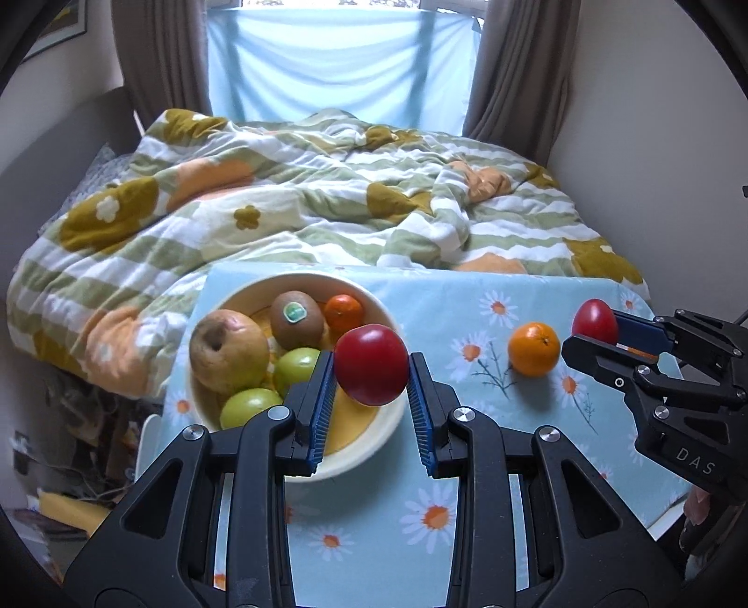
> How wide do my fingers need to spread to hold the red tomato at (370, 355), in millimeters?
Roughly 30 millimeters.
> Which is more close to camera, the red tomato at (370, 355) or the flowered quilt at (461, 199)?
The red tomato.
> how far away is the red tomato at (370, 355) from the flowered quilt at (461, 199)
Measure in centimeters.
Roughly 71.3 centimeters.
